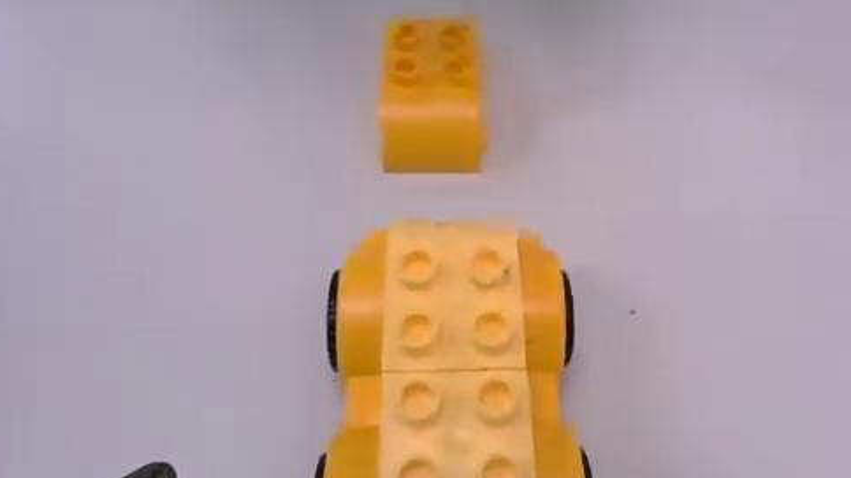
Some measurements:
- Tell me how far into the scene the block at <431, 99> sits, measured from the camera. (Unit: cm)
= 21.2
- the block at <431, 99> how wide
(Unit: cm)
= 3.1
